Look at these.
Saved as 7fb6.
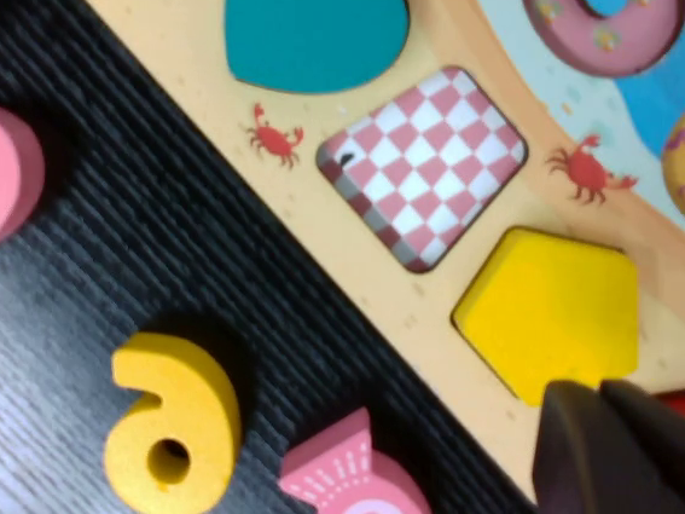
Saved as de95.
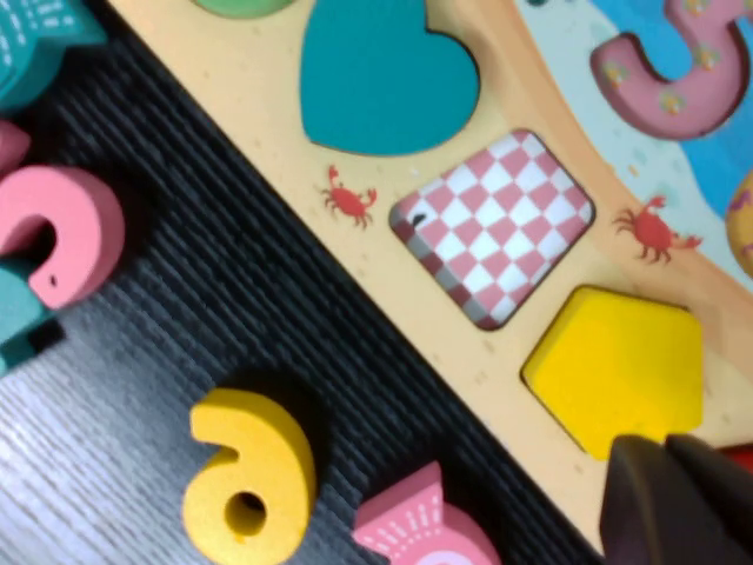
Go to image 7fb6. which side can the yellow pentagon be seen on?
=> right
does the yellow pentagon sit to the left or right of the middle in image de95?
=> right
